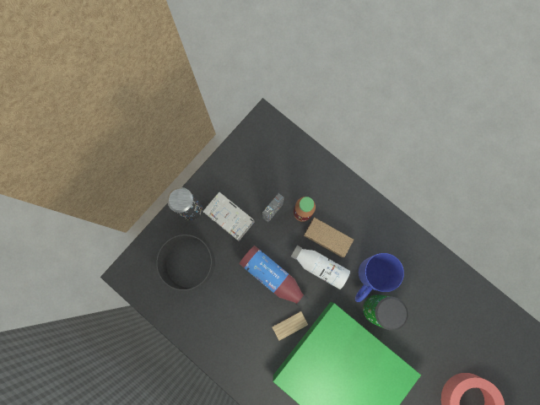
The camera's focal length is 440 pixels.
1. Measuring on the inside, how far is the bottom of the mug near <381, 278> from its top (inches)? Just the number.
3.7
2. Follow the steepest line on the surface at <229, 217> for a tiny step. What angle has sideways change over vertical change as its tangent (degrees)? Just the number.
90
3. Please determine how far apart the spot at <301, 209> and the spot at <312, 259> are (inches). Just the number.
4.8
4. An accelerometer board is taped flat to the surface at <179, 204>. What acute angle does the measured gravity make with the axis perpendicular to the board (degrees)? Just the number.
0
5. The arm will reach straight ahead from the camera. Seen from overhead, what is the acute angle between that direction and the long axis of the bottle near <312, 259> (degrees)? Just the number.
61
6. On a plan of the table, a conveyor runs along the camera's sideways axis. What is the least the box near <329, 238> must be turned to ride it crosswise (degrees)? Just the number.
61
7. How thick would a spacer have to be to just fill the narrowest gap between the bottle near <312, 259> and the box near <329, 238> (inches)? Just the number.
0.8
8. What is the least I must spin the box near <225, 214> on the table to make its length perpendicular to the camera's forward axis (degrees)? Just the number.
39
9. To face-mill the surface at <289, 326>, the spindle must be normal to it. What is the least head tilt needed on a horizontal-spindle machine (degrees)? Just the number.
90
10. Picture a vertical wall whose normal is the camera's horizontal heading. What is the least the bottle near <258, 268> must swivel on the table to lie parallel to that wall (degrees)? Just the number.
40
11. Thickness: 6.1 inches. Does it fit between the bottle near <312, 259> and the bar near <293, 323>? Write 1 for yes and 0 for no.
0
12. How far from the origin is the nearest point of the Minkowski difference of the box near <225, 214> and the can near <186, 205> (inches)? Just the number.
0.4
